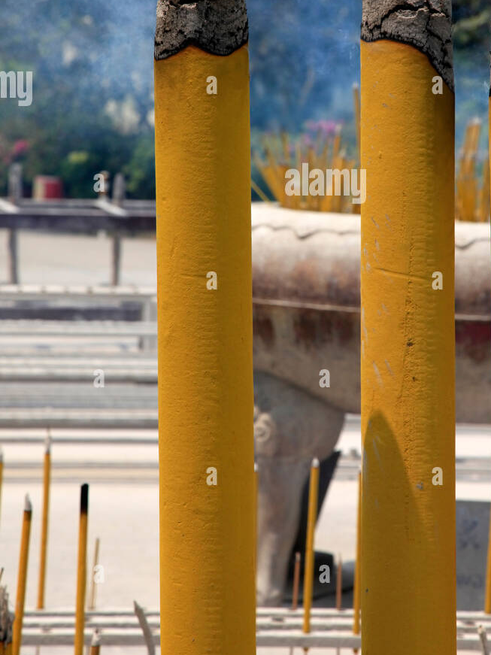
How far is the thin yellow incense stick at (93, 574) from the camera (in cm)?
543.0
